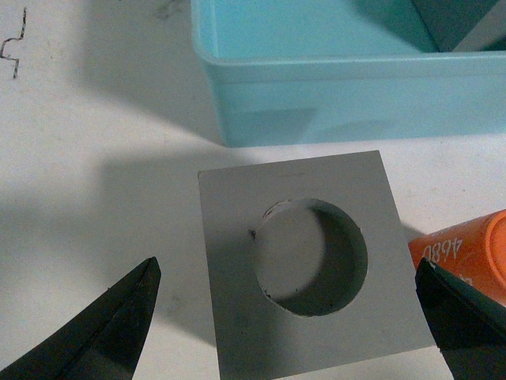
In the camera image, which way does the gripper travel when it goes straight from the gray cube at (236, 207) over to the small dark scribble at (18, 38): right or left? Answer: left
From the camera's view, is it untrue that the small dark scribble at (18, 38) is not to the left of the gray cube at (236, 207)? Answer: yes
